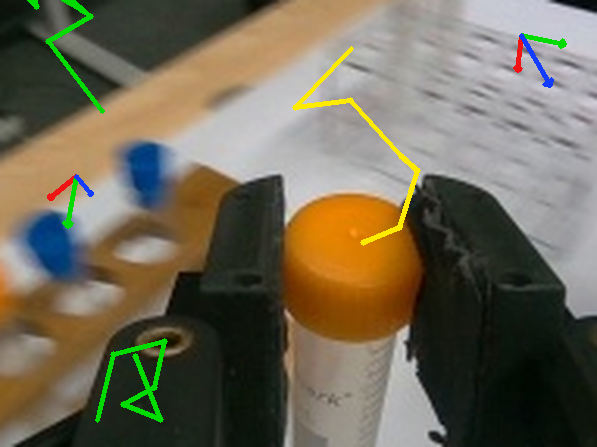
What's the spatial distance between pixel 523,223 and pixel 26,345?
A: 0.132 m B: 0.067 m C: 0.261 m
C
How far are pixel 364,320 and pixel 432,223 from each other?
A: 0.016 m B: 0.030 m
A
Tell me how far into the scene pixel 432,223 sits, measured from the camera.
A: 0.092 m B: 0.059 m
A
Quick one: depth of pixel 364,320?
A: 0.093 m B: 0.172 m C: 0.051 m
A
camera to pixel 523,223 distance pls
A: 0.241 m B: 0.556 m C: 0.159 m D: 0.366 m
D
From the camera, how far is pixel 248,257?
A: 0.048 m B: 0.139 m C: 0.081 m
C
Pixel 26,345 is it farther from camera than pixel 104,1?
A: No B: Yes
A
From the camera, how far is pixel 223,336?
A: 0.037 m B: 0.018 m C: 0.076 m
C
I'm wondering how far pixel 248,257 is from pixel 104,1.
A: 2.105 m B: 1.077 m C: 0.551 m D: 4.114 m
A
